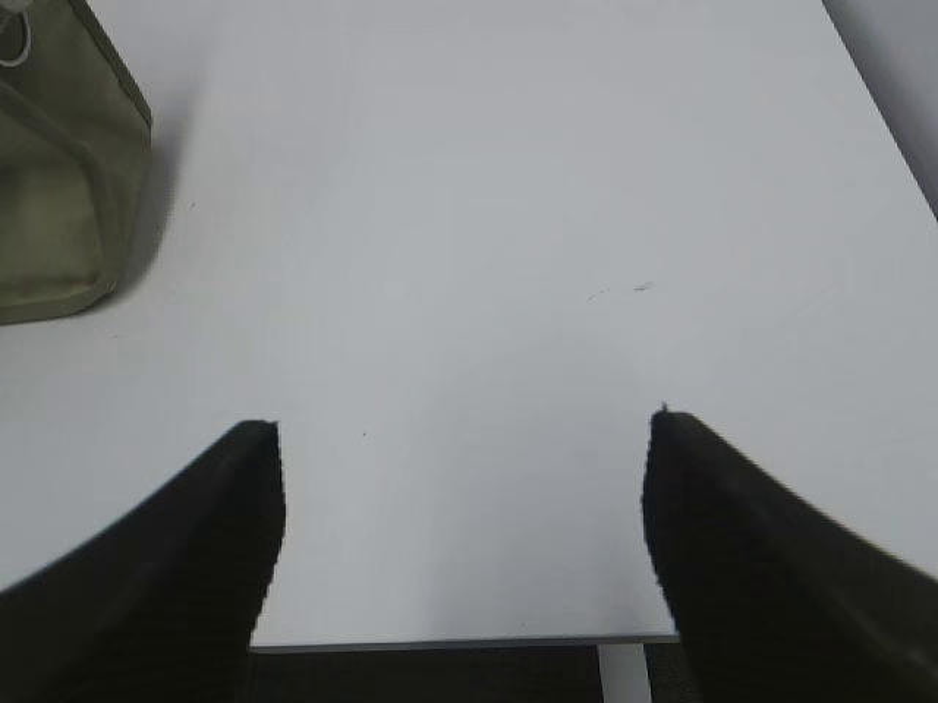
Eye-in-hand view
Question: Along the tool's pointing axis, how far past the tip is the bag near (74,106)? Answer in inches. Just the number.
Answer: 12.5

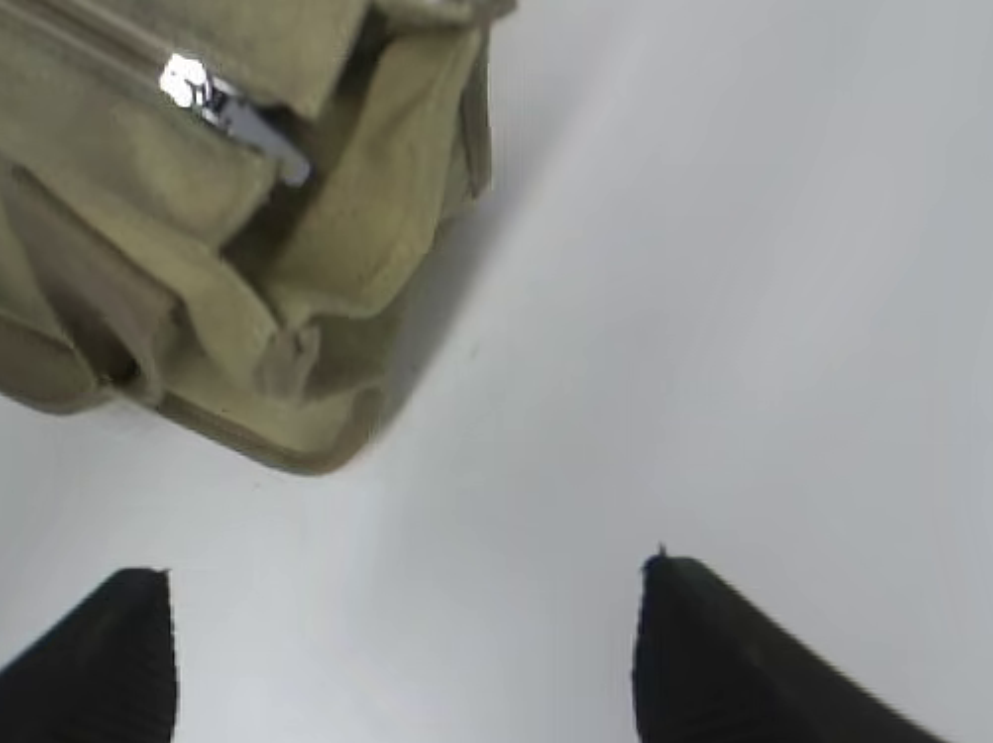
Question: Along the tool's pointing axis, how far past the tip is the bag near (177,207)? Answer in inches. Just the number.
Answer: 5.2

